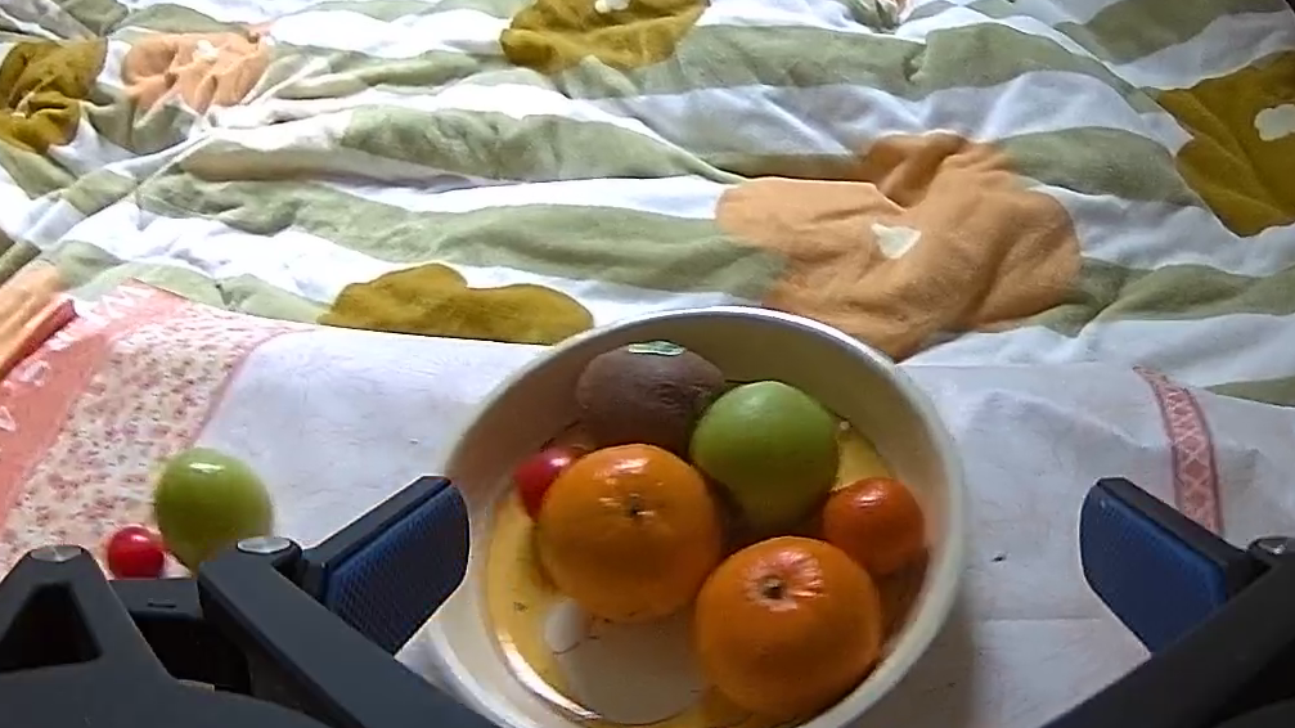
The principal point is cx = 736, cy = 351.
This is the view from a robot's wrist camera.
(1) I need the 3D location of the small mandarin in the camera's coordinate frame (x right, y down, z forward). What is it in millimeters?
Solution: (37, 87, 310)
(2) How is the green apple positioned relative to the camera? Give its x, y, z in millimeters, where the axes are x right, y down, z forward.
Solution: (1, 64, 323)
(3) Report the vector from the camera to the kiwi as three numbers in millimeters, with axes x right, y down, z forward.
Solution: (-44, 51, 354)
